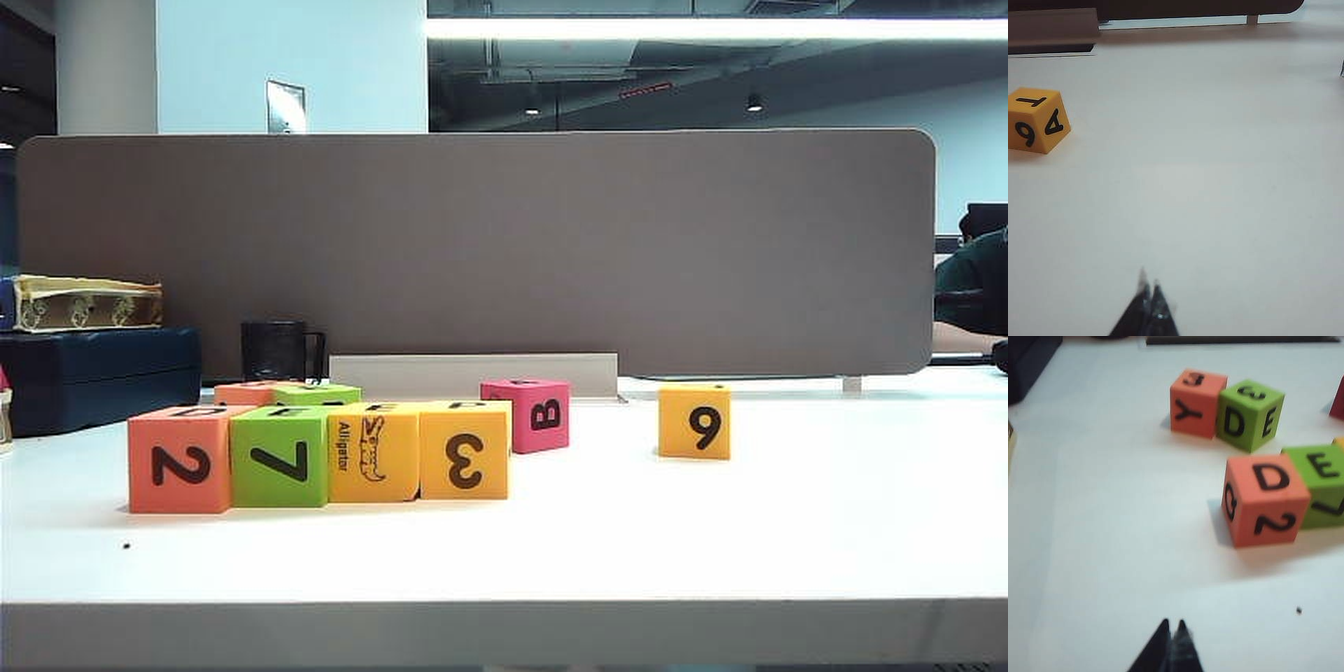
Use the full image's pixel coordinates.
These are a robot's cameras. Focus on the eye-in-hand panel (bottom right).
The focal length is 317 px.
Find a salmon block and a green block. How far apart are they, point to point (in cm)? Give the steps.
Salmon block: pixel (1263, 500), depth ~ 21.9 cm
Green block: pixel (1326, 484), depth ~ 23.5 cm
Offset in the image plane ~ 5.1 cm
Depth offset = 23.5 - 21.9 = 1.6 cm
Distance = sqrt(offset in the image plane**2 + depth offset**2) = sqrt(5.1**2 + 1.6**2) = 5.3 cm
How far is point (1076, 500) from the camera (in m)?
0.280
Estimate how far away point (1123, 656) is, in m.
0.190
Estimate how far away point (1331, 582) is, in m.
0.234
